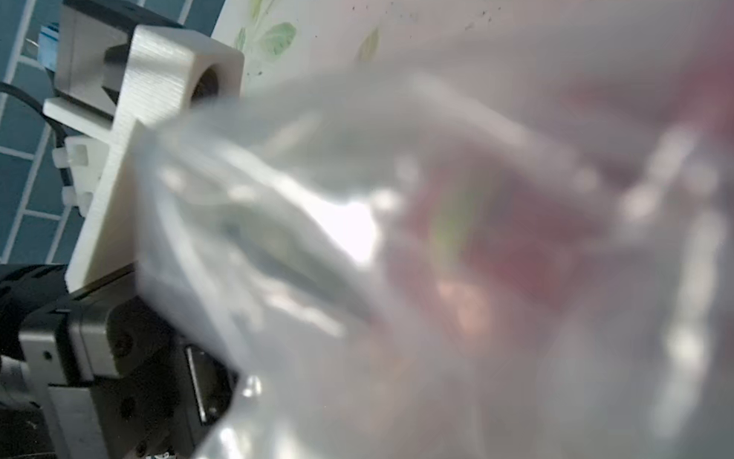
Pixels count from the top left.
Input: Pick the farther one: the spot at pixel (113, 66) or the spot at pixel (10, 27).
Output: The spot at pixel (10, 27).
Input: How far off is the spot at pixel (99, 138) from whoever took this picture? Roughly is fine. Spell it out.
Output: Six inches.
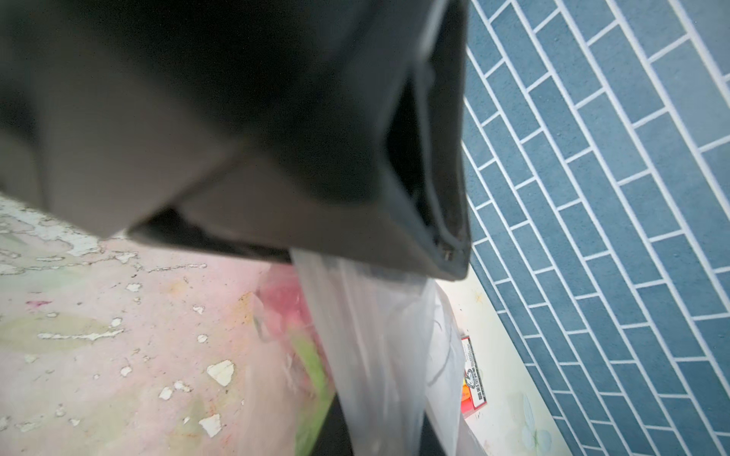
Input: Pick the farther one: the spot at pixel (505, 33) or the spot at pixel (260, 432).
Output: The spot at pixel (505, 33).
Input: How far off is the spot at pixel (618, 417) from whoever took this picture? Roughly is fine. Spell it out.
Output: Eighteen inches.
